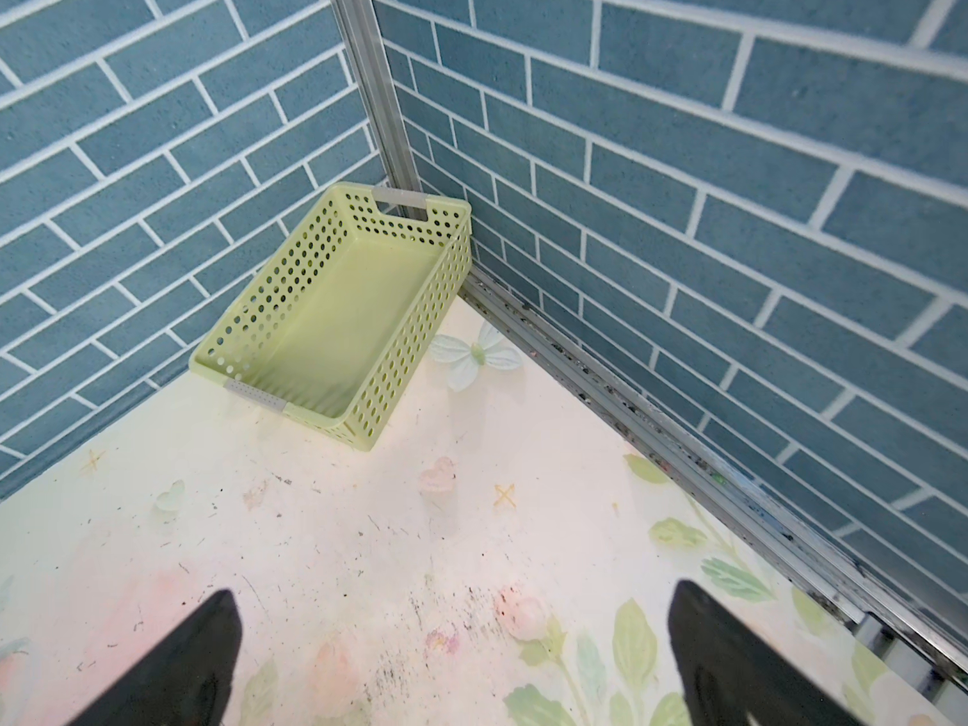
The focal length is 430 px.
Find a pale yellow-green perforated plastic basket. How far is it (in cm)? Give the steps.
Pixel: (319, 340)
Edges: (273, 256), (430, 341)
Size in the image = √((430 − 273)² + (341 − 256)²) = 179 px
Actual size ≈ 22.4 cm
Depth = focal length × actual size ÷ size in the image = 430 × 22.4 ÷ 179 = 53.8 cm
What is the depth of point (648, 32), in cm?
24.3
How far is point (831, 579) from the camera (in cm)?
34.4
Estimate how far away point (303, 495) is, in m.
0.447
